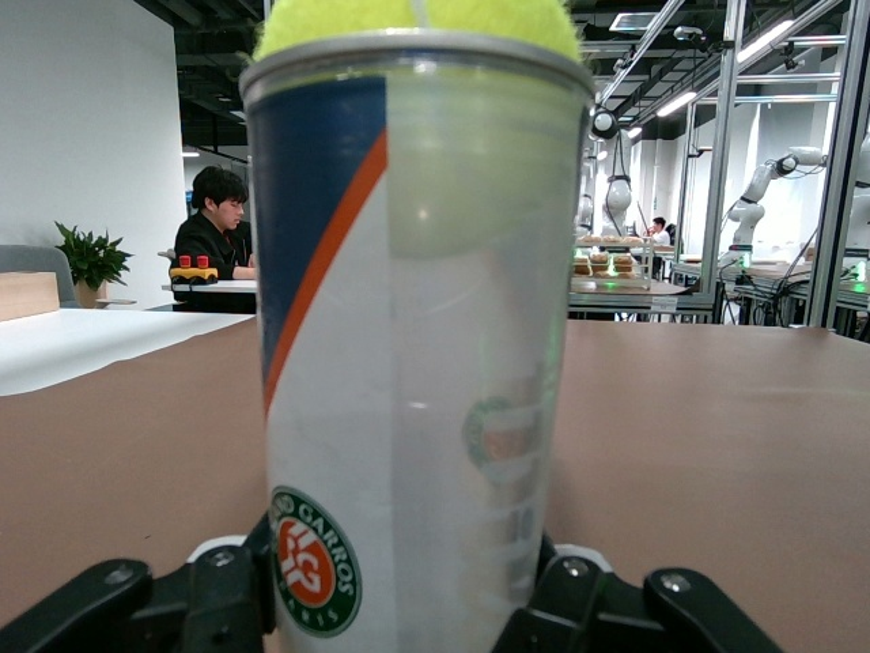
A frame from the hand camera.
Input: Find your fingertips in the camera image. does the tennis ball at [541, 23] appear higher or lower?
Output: Higher.
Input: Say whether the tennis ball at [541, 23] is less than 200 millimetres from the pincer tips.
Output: Yes.
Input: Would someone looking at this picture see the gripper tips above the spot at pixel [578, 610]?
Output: Yes.
